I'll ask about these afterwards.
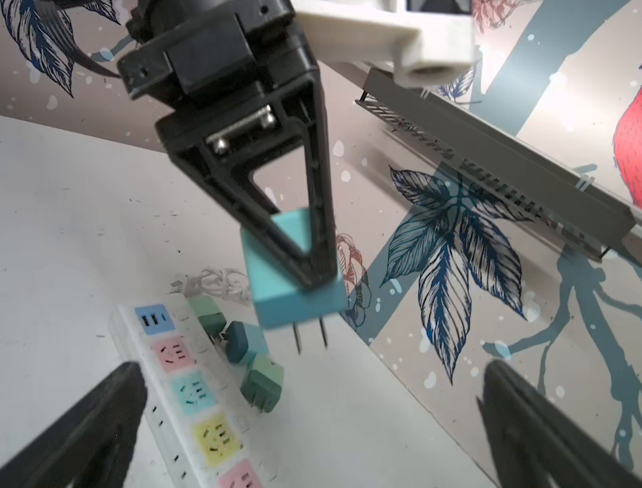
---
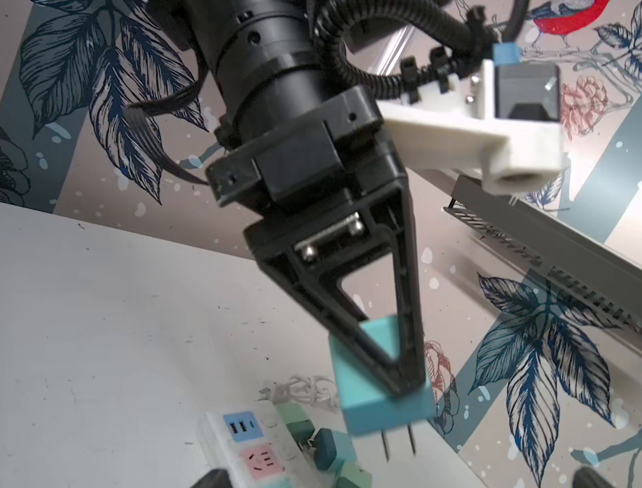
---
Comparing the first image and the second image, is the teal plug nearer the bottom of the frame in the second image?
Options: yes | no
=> yes
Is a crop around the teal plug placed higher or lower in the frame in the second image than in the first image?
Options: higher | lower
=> lower
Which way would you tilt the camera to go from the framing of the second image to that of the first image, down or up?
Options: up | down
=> down
